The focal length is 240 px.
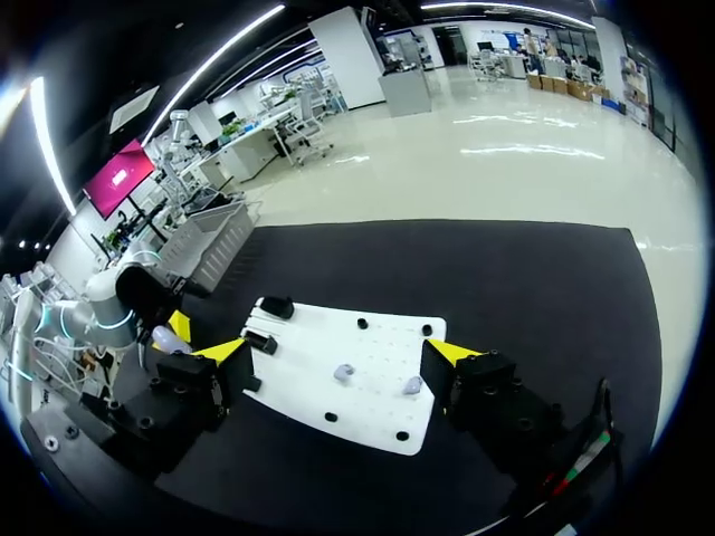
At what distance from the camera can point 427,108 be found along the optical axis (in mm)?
3053

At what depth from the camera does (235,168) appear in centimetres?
351.2

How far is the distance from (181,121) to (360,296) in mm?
2892

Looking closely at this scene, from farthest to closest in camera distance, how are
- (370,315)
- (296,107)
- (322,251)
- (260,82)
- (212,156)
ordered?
(260,82), (212,156), (296,107), (322,251), (370,315)

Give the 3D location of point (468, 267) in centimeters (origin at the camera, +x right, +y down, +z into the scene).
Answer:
(16.7, 0.9, 28.6)

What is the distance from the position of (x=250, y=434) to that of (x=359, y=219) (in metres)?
1.660

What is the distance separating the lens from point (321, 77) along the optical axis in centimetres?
434.5

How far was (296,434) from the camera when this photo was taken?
0.217m

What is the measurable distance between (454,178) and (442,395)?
198.0cm

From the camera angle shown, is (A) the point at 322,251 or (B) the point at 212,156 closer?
(A) the point at 322,251

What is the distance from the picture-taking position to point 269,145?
3.757 m

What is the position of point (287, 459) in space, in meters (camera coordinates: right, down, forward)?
(-0.066, 0.232, 0.196)

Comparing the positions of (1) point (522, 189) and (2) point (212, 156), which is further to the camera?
(2) point (212, 156)

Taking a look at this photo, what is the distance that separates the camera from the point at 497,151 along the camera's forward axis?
68.78 inches

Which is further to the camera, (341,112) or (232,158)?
(341,112)

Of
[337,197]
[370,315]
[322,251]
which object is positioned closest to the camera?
[370,315]

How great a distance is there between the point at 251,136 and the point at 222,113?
2868mm

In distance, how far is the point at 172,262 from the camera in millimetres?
620

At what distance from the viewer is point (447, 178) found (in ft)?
5.698

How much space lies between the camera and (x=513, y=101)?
8.454 ft

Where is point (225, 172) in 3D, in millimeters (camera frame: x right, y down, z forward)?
(-2359, -1755, 4044)

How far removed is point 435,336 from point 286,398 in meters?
0.193

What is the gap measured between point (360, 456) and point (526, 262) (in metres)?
0.310
